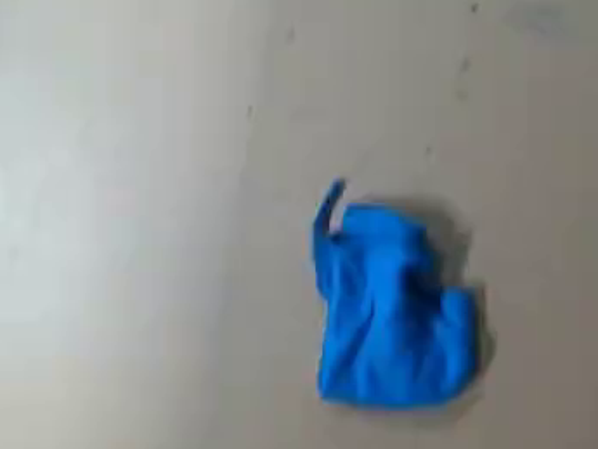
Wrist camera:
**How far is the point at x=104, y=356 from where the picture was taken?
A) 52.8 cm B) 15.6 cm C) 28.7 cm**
A

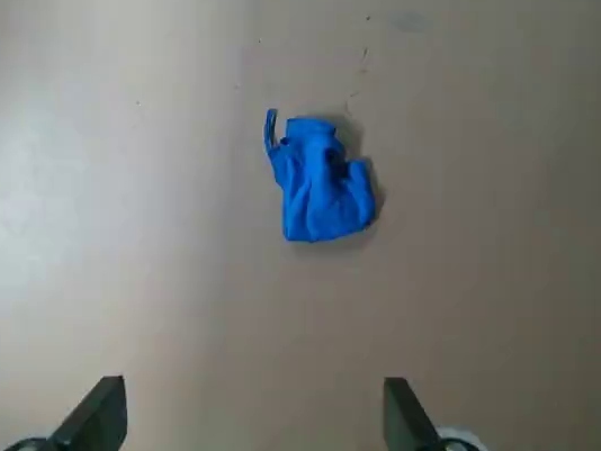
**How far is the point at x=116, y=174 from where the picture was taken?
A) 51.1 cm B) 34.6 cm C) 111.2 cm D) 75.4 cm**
A

